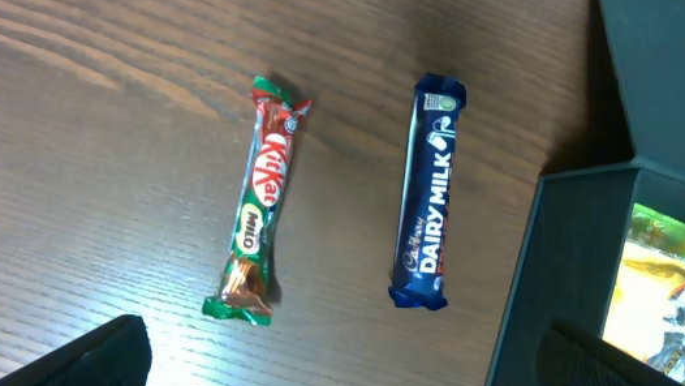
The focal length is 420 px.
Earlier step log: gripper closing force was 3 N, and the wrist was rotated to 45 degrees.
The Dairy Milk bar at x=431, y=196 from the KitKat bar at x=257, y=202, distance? 10.3 centimeters
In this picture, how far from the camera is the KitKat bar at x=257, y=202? 23.3 centimeters
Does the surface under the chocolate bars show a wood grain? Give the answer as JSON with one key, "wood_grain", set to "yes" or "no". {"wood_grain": "yes"}
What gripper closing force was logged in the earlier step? 3 N
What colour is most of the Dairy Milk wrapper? Most of the Dairy Milk wrapper is dark blue.
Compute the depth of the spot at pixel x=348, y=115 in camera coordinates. 27.5 centimeters
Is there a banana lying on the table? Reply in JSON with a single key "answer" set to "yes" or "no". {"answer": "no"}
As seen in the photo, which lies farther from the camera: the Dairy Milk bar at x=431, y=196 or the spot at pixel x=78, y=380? the Dairy Milk bar at x=431, y=196
